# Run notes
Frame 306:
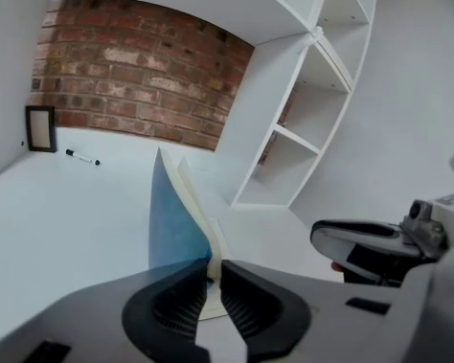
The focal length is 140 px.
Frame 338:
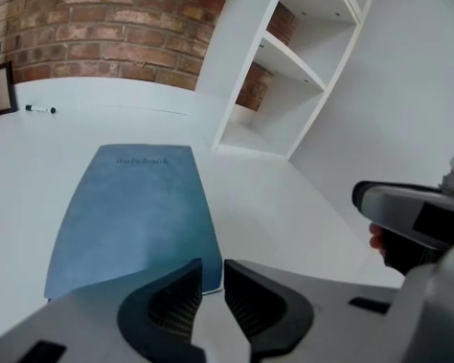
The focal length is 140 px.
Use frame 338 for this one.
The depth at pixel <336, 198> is 585 millimeters.
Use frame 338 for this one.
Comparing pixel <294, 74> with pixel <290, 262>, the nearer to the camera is pixel <290, 262>.
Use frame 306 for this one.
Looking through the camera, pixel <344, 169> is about 682 millimeters away.
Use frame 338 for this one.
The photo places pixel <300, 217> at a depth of 278 millimeters.
